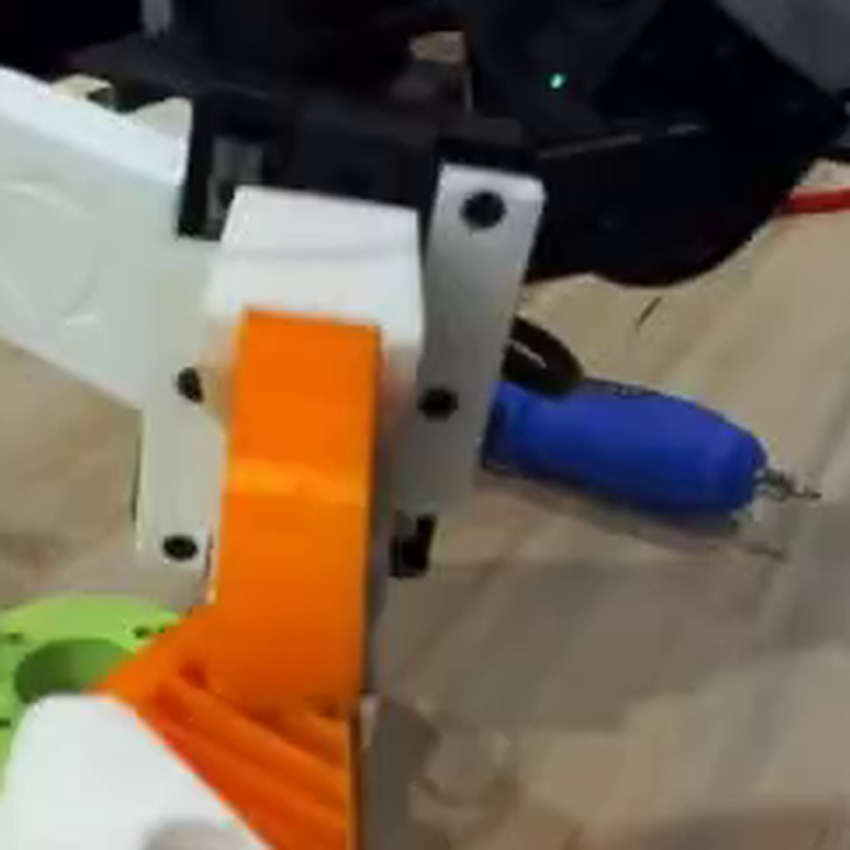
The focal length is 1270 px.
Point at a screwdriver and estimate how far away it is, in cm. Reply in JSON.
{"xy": [620, 442], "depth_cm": 50.4}
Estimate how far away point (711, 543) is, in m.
0.51
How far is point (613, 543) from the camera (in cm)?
50.4
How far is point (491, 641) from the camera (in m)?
0.45
